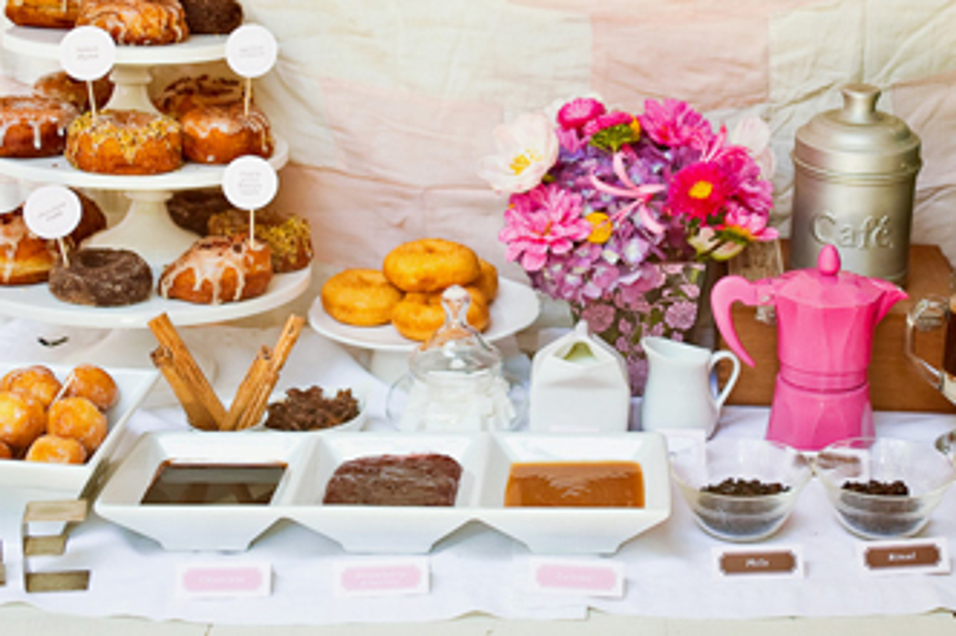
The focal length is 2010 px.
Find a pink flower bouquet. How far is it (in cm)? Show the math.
Location: (629, 211)
Opposite edges: (508, 208), (770, 211)
Size in the image = √((770 − 508)² + (211 − 208)²) = 262 px
Actual size ≈ 20.4 cm
Depth = focal length × actual size / size in the image = 2010 × 20.4 / 262 = 156.5 cm
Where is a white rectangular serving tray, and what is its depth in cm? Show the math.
Location: (390, 519)
Opposite edges: (102, 496), (672, 502)
Size in the image = √((672 − 102)² + (502 − 496)²) = 570 px
Actual size ≈ 39.2 cm
Depth = focal length × actual size / size in the image = 2010 × 39.2 / 570 = 138.2 cm
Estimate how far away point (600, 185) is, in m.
1.55
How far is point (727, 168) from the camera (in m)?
1.57
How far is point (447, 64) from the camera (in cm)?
176.0
